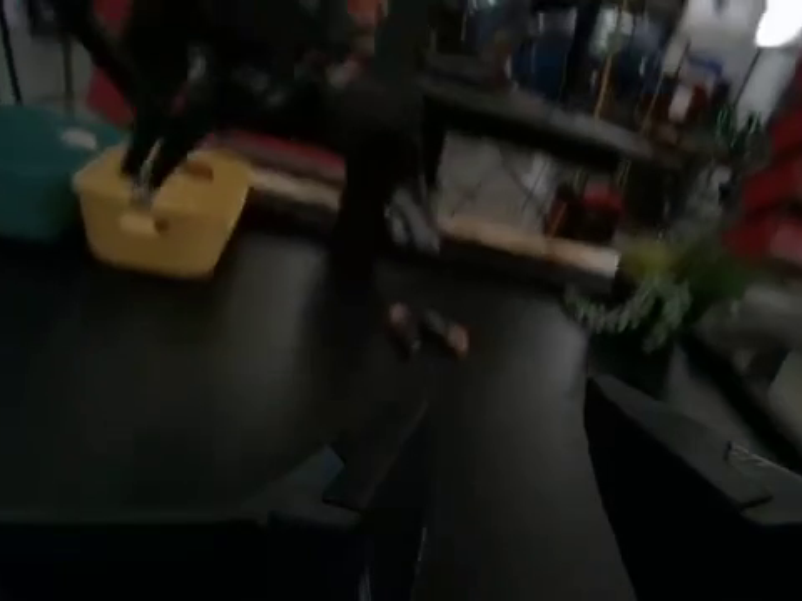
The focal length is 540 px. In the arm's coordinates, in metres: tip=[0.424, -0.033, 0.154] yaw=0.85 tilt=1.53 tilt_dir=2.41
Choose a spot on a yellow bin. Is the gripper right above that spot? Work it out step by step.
Yellow bin: pixel (166, 239)
Going straight down, the gripper lands: below the picture
Gap right in the picture ≈ -0.203 m
Gap up in the picture ≈ 0.285 m
Picture right, in the arm's axes = (cos(yaw), sin(yaw)) = (cos(0.85), sin(0.85)) = (0.660, 0.751)
Picture up, in the arm's axes = (-sin(yaw), cos(yaw)) = (-0.751, 0.660)
Move = gap right * picture right + gap up * picture up = -0.203 * (0.660, 0.751) + 0.285 * (-0.751, 0.660) = (-0.348, 0.036) m
Goal = tip + move = (0.424, -0.033) + (-0.348, 0.036) = (0.076, 0.003) m
Distance to move = sqrt((-0.348)^2 + 0.036^2) = 0.350 m
Lined up (within 0.02 m)? 0.350 >= 0.02, so no
